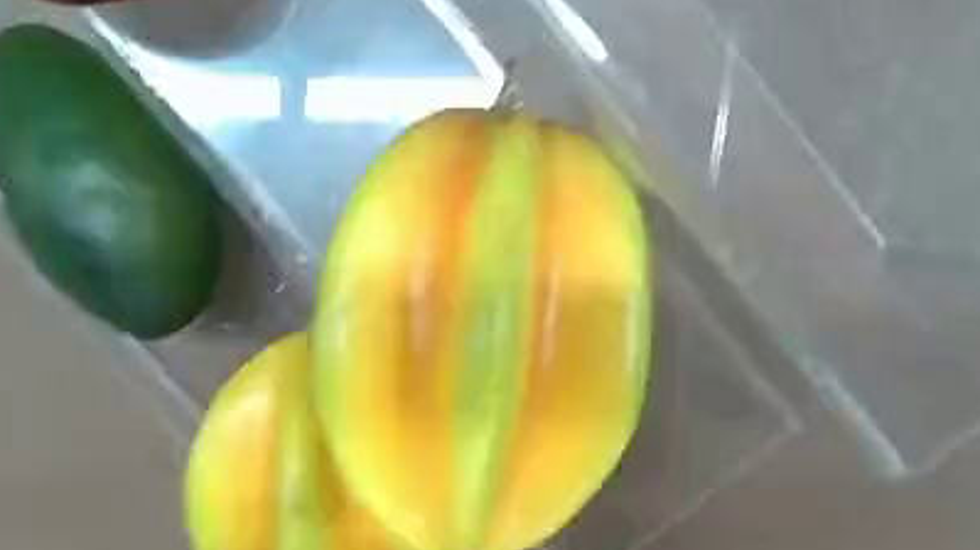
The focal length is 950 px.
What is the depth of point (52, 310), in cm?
34.6
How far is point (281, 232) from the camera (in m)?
0.338
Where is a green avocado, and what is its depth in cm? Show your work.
Pixel: (111, 209)
Edges: (23, 239), (159, 122)
Apparent span = sqrt((159 - 23)^2 + (239 - 122)^2) = 179 px
Actual span ≈ 5.0 cm
Depth = focal length * actual span / apparent span = 950 * 5.0 / 179 = 26.5 cm
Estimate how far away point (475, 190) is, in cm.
19.8
